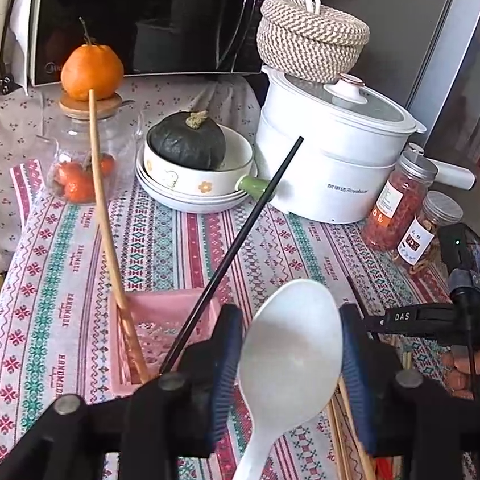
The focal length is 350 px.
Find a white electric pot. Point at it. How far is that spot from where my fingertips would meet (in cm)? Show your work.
Where the fingertips would meet: at (286, 317), depth ≈ 13.1 cm
White electric pot: at (355, 134), depth ≈ 41.3 cm
Forward = object depth − fingertip depth = 41.3 − 13.1 = 28.2 cm
Right of the fingertips ≈ 8.3 cm
Down from the fingertips ≈ -14.7 cm
Total distance = √(forward² + right² + down²) = √(28.2² + 8.3² + (-14.7)²) = 32.9 cm
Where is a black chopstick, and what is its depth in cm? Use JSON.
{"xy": [206, 296], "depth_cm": 22.9}
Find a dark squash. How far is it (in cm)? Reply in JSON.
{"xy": [187, 139], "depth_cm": 40.4}
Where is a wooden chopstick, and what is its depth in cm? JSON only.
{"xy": [127, 329], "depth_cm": 21.0}
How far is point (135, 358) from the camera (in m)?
0.209
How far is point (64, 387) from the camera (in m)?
0.223
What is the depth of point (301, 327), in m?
0.120
